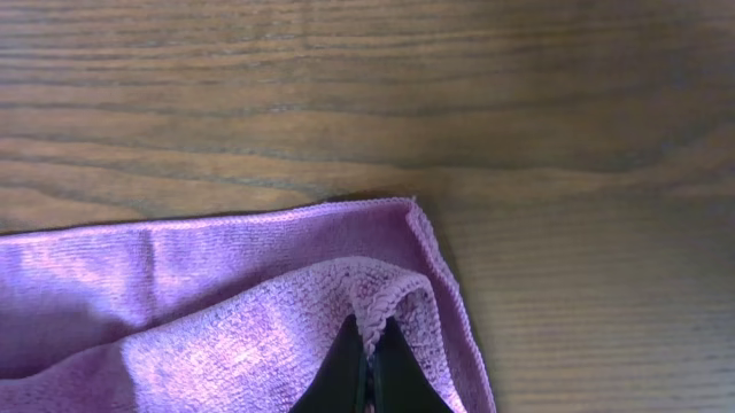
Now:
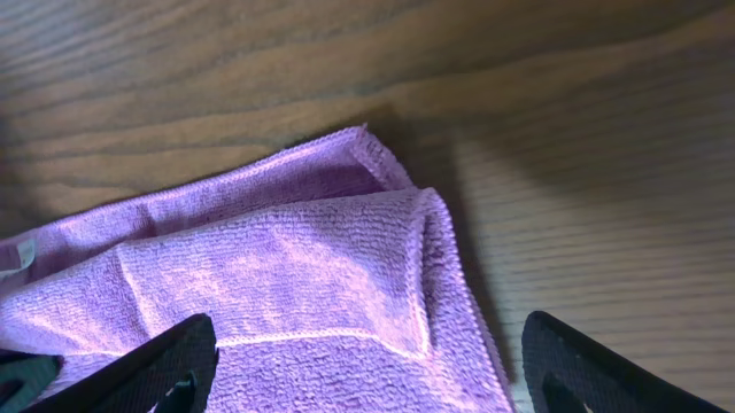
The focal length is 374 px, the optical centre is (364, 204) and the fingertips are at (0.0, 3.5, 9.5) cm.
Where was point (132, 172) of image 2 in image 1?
[141, 193]
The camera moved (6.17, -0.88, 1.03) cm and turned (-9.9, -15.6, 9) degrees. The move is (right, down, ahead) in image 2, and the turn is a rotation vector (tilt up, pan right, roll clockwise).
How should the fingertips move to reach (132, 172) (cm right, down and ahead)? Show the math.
Match in image 1: (141, 193)
Lens distortion: small
Without the rotation = (141, 193) rotated by (9.9, 15.6, -9) degrees = (257, 157)
Disparity in x = 257 - 132 = 125 px
Pixels from centre = 257 - 364 = -107 px
Depth = (focal length · move right - pixels from centre · move ahead) / disparity = (374 · 6.17 - (-107) · 1.03) / 125 = (2307.58 - (-110.21)) / 125 = 2417.79 / 125 = 19.3 cm
Right of the camera = (x - centre x) · depth / focal length = (132 - 364) · 19.3 / 374 = -12.0 cm
Down from the camera = (y - centre y) · depth / focal length = (172 - 204) · 19.3 / 374 = -1.7 cm
From the fingertips = (right, down, depth) - fingertips = (-12.0, -1.7, 19.3) - (0.0, 3.5, 9.5) = (-12.0, -5.2, 9.8) cm
If I closed now, would that point be between the fingertips? no
